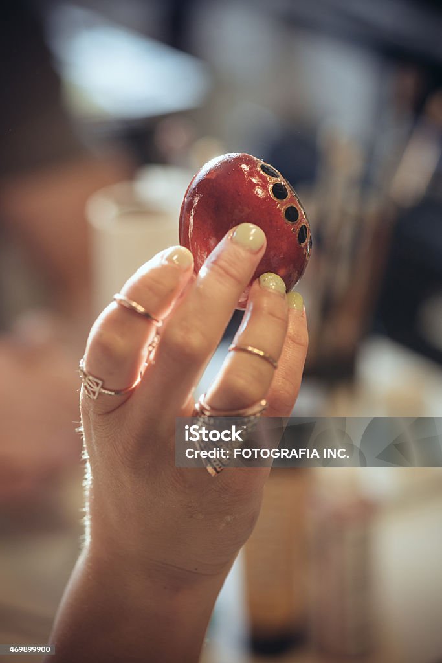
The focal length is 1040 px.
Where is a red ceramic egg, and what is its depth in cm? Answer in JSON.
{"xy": [243, 204], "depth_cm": 36.2}
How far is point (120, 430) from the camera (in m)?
0.36
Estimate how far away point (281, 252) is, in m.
0.36
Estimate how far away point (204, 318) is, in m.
0.34
